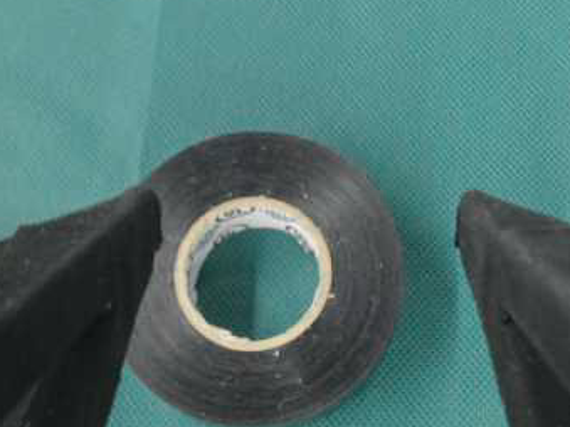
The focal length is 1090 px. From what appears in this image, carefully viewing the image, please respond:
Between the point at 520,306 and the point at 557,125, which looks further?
the point at 557,125

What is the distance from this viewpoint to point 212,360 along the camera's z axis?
0.250 metres

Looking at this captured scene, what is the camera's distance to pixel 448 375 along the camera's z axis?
26.4cm

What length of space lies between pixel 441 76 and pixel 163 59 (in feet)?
0.244

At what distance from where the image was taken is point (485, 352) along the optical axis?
10.45 inches

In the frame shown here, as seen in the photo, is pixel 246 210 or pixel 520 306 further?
pixel 246 210

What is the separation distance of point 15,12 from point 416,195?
0.121 m

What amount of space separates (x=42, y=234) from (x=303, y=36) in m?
0.177

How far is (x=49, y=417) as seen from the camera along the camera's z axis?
12.6cm

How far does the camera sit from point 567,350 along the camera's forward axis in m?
0.109

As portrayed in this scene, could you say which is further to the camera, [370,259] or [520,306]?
[370,259]

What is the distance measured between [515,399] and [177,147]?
0.170 meters

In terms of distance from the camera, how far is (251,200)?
26.1cm

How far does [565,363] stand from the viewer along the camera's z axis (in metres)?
0.110

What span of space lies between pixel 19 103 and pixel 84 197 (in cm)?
3.3

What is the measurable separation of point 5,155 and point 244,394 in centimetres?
9.4

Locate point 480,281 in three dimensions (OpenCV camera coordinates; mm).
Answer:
(26, 9, 145)

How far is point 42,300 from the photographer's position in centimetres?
10.8

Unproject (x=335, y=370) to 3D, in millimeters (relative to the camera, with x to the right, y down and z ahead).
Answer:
(11, 36, 248)

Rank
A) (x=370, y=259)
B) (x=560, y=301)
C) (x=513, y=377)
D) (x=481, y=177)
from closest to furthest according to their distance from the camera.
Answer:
(x=560, y=301), (x=513, y=377), (x=370, y=259), (x=481, y=177)

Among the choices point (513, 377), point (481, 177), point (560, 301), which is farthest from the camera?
point (481, 177)

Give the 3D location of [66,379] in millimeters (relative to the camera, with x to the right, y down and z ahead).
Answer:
(-25, 19, 129)

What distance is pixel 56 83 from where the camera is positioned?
0.294 metres
